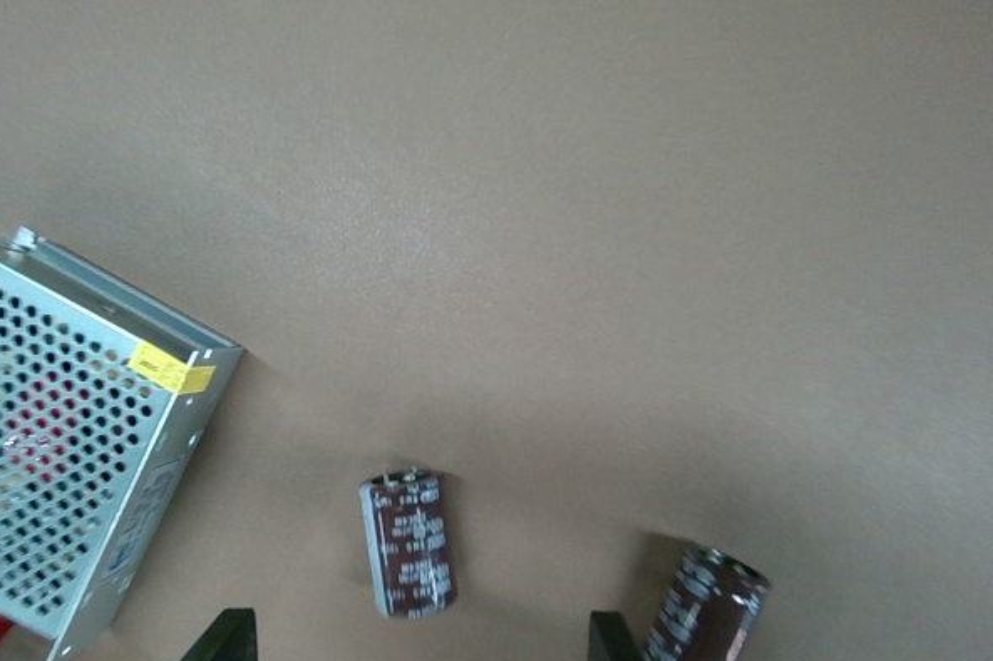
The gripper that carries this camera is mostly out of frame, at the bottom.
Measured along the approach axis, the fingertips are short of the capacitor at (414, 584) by six centimetres.
